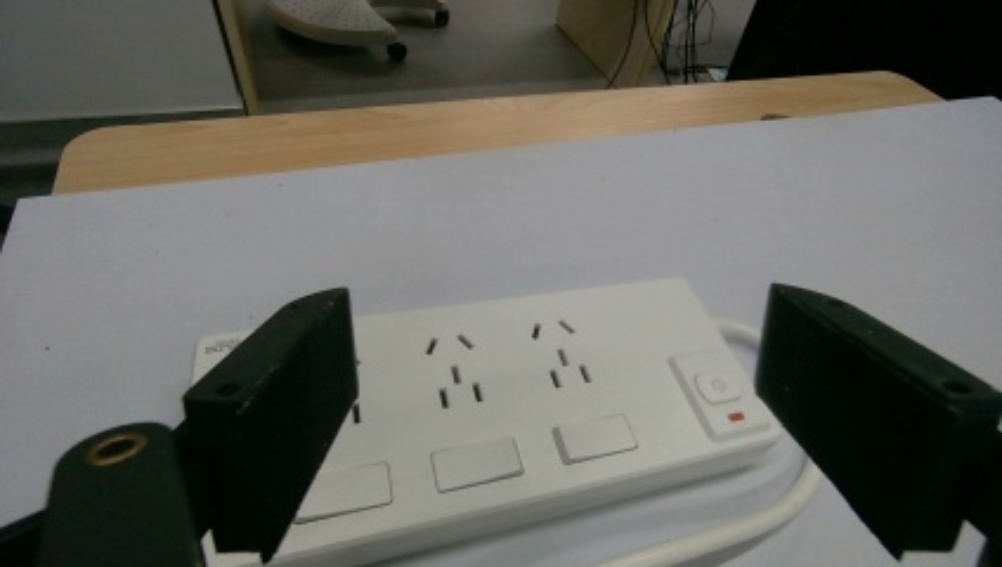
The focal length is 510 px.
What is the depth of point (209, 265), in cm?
24.5
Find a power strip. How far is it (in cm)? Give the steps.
Pixel: (558, 402)
Opposite edges: (482, 302), (535, 521)
Span in pixels = sqrt((535 - 482)**2 + (521 - 302)**2) = 225 px
Actual span ~ 8.7 cm
Distance = focal length * actual span / span in pixels = 510 * 8.7 / 225 = 19.7 cm
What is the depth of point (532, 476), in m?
0.173
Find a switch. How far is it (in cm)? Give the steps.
Pixel: (480, 464)
Opposite edges: (436, 472), (519, 454)
Span in pixels = sqrt((519 - 436)**2 + (472 - 454)**2) = 85 px
Actual span ~ 2.9 cm
Distance = focal length * actual span / span in pixels = 510 * 2.9 / 85 = 17.4 cm
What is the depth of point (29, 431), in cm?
18.4
